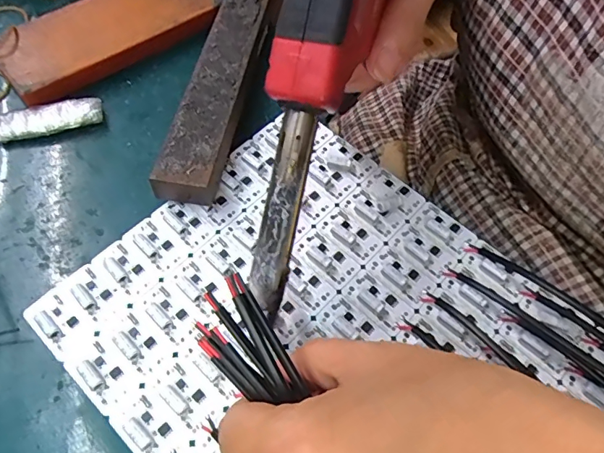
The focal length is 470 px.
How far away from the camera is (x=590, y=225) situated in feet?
0.786

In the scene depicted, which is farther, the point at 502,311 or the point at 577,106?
the point at 502,311

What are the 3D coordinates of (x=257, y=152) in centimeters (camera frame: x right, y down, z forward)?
(-2.8, -4.5, 28.5)

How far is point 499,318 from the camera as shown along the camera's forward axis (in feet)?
0.797

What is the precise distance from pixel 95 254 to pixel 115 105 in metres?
0.106

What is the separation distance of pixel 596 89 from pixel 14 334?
283 millimetres

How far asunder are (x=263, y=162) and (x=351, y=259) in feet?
0.259

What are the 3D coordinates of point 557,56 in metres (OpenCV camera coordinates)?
(0.116, -0.078, 0.220)

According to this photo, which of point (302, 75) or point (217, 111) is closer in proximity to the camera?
point (302, 75)

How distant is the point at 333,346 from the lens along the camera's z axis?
7.16 inches

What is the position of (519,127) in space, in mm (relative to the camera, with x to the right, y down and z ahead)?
(116, -53, 257)

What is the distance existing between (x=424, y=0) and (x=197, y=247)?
165 mm

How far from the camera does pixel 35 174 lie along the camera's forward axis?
0.267 metres

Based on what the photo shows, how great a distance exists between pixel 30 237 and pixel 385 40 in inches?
8.20

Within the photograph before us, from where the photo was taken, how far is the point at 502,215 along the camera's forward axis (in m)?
0.294

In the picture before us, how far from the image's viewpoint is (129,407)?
0.207m

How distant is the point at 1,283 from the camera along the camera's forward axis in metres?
0.231

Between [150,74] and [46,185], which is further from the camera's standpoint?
[150,74]

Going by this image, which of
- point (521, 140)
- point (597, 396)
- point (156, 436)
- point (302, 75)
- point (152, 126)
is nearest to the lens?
point (302, 75)

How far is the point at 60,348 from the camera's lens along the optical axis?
0.218m

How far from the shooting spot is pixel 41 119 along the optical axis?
274mm

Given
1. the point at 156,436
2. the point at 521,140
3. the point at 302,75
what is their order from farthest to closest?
1. the point at 521,140
2. the point at 156,436
3. the point at 302,75

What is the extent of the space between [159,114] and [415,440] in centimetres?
24.4
